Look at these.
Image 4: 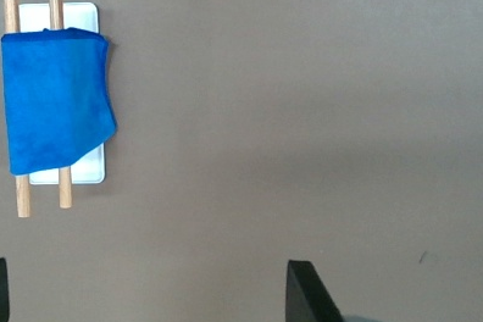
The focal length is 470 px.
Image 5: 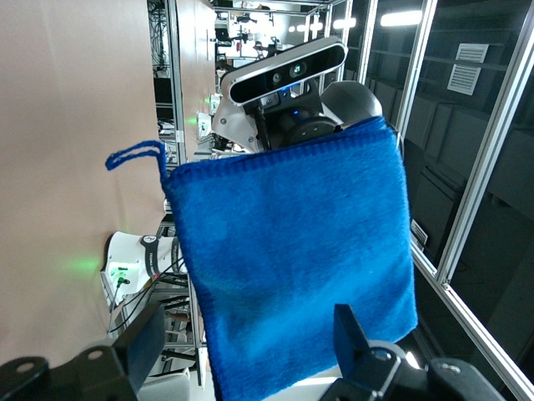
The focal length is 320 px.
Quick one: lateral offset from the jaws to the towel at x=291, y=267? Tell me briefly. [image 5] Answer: Should be 2.0cm right.
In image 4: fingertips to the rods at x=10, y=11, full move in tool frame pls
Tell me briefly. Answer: Approximately 16.3cm left, 13.5cm up and 33.7cm forward.
